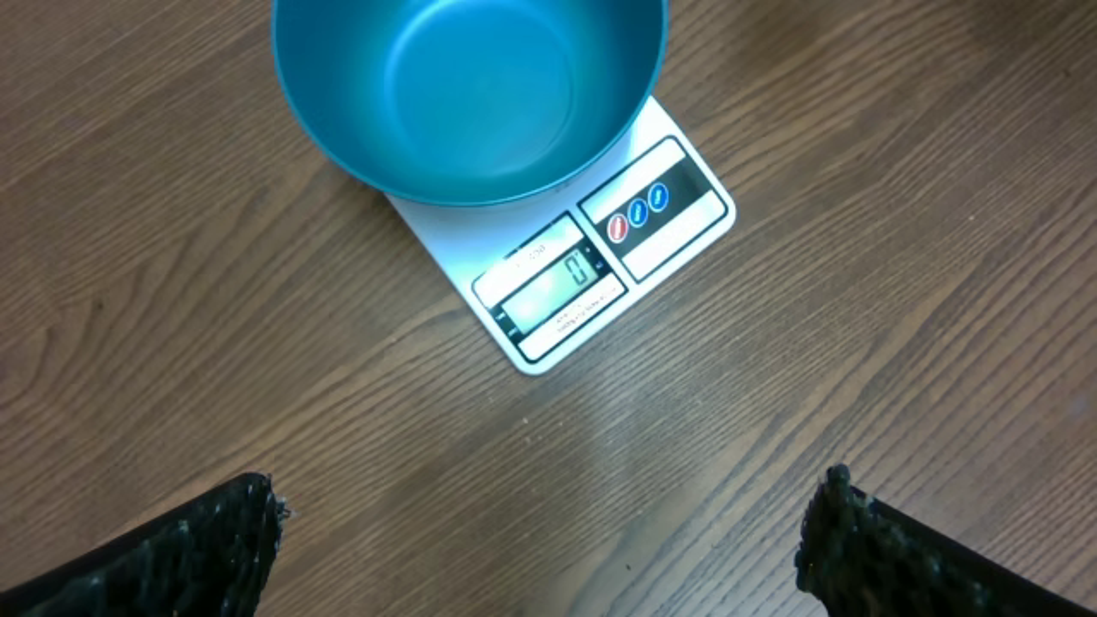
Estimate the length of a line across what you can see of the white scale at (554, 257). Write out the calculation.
Physical size ≈ 15.0 cm
Opposite edges: (459, 290), (675, 127)
Size in the image = √((675 − 459)² + (290 − 127)²) = 271 px
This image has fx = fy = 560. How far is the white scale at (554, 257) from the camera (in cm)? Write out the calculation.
Distance = focal length × physical size / size in the image = 560 × 15.0 / 271 = 31.0 cm
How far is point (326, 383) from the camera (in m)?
0.314
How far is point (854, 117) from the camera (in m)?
0.333
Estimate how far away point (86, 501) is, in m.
0.306
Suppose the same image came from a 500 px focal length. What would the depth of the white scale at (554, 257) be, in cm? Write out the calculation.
Distance = focal length × physical size / size in the image = 500 × 15.0 / 271 = 27.7 cm
